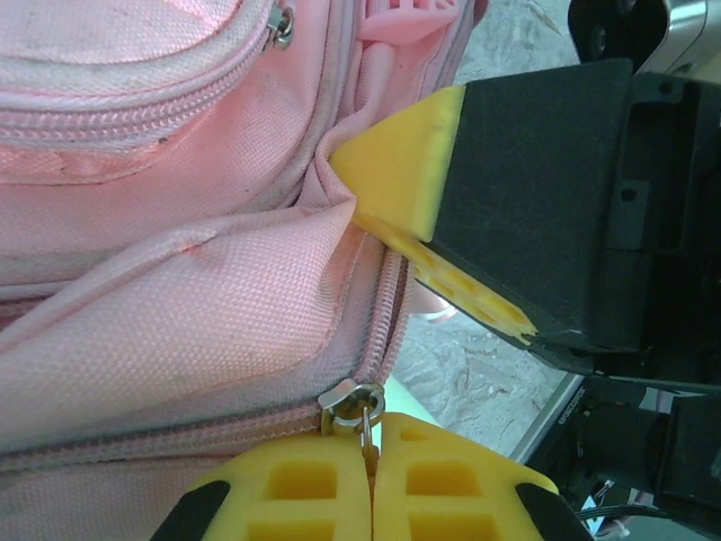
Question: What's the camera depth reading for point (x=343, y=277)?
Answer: 9.8 cm

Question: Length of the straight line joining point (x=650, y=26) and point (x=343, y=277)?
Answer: 10.7 cm

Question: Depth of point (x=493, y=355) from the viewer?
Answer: 33.7 cm

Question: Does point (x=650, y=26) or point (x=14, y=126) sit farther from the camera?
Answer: point (x=650, y=26)

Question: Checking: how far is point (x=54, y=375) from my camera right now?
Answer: 6.8 cm

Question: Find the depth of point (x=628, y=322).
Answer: 8.1 cm

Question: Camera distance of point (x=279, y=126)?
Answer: 11.7 cm

